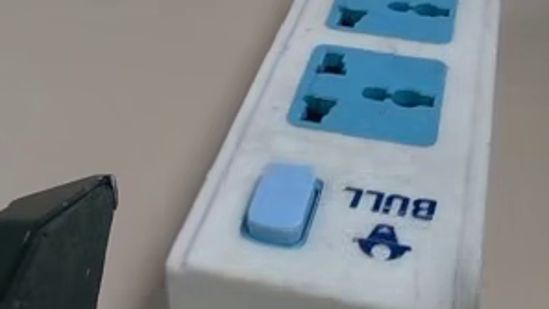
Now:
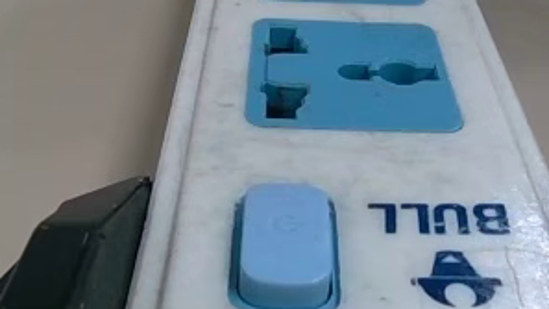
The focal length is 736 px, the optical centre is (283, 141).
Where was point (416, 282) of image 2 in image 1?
[356, 240]
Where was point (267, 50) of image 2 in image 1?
[318, 69]
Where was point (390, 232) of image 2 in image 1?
[352, 207]
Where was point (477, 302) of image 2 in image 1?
[389, 258]
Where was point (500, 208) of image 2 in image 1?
[433, 203]
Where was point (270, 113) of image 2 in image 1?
[307, 116]
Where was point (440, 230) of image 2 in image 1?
[386, 211]
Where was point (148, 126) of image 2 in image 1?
hidden
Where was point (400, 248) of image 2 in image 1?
[354, 218]
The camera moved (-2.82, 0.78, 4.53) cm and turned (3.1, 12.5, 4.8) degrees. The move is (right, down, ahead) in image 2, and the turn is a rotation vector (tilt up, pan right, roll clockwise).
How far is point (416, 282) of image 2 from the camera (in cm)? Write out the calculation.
Same point in image 1: (356, 240)
Lens distortion: small
Corrected for the turn = (356, 240) rotated by (-3.1, -12.5, -4.8) degrees = (205, 281)
Shift in x = 205 - 416 = -211 px
Pixels from centre = 205 - 283 = -78 px
Depth = (focal length × move right - pixels from centre × move ahead) / shift = (736 × (-2.82) - (-78) × 4.53) / (-211) = (-2075.52 - (-353.34)) / (-211) = -1722.18 / (-211) = 8.2 cm
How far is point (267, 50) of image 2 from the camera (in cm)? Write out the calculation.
Same point in image 1: (318, 69)
Lens distortion: small
Corrected for the turn = (318, 69) rotated by (-3.1, -12.5, -4.8) degrees = (152, 112)
Shift in x = 152 - 267 = -115 px
Pixels from centre = 152 - 283 = -131 px
Depth = (focal length × move right - pixels from centre × move ahead) / shift = (736 × (-2.82) - (-131) × 4.53) / (-115) = (-2075.52 - (-593.43)) / (-115) = -1482.09 / (-115) = 12.9 cm
